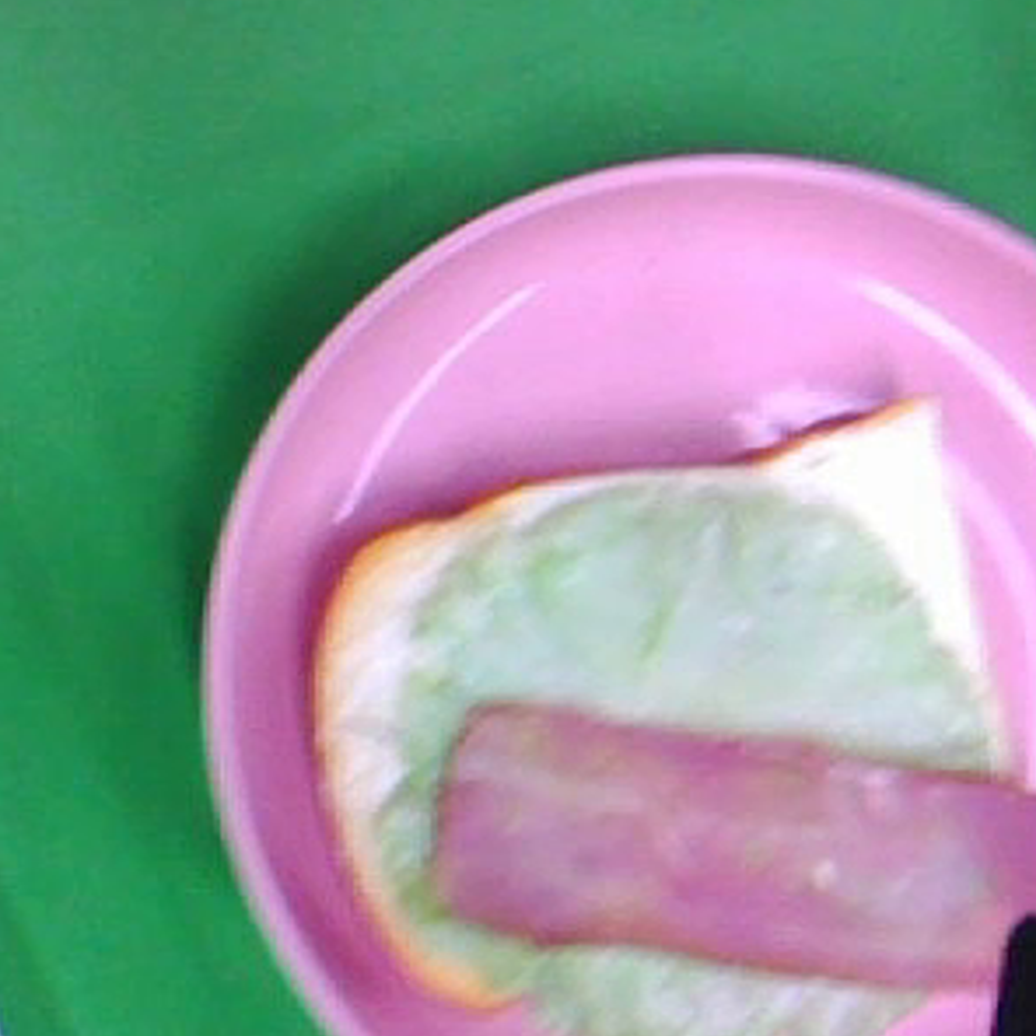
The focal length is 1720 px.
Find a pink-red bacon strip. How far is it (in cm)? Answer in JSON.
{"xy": [782, 855], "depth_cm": 32.6}
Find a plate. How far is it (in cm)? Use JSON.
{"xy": [659, 313], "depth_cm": 34.8}
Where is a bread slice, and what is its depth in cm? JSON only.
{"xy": [869, 470], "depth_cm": 33.6}
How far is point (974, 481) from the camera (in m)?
0.353
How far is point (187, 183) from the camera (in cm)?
34.7
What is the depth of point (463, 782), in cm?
32.4
